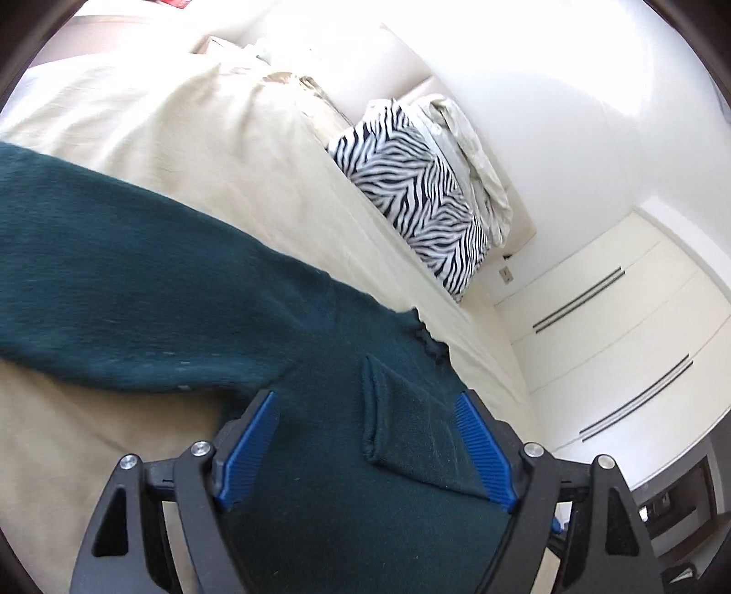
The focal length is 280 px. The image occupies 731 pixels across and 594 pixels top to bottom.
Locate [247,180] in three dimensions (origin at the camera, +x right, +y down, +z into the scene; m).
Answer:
(-0.120, -0.139, 0.243)

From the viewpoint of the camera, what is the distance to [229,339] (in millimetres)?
141

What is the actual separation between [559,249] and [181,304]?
8.864 feet

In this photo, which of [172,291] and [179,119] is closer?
[172,291]

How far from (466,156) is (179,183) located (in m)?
0.92

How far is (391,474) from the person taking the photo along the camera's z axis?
0.19m

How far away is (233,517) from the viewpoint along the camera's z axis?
9.0cm

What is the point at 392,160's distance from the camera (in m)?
0.63

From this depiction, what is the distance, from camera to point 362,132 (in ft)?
1.97

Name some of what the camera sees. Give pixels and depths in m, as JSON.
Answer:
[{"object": "dark teal knitted sweater", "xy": [150, 279], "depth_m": 0.111}, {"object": "cream bed", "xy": [192, 137], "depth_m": 0.193}]

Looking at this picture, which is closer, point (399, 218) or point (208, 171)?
point (208, 171)

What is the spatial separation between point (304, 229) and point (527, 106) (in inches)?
80.61

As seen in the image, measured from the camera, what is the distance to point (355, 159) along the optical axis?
612mm

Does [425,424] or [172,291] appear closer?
[172,291]

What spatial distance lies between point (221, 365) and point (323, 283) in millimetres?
134

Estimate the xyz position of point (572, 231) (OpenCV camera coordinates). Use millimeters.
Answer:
(1808, -762, 1903)

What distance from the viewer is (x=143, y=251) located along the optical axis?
4.41 inches

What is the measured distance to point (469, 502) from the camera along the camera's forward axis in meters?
0.25
